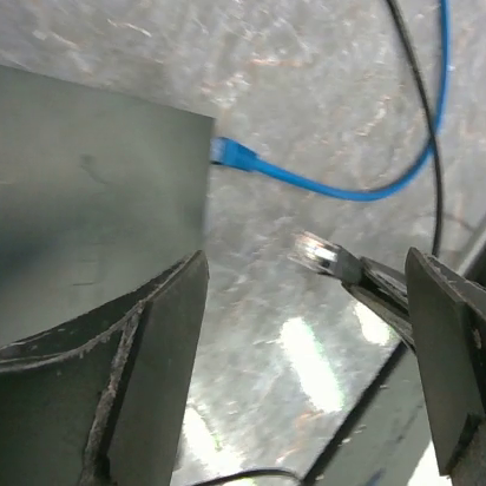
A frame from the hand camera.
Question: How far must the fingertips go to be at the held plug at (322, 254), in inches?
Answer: Approx. 1.3 in

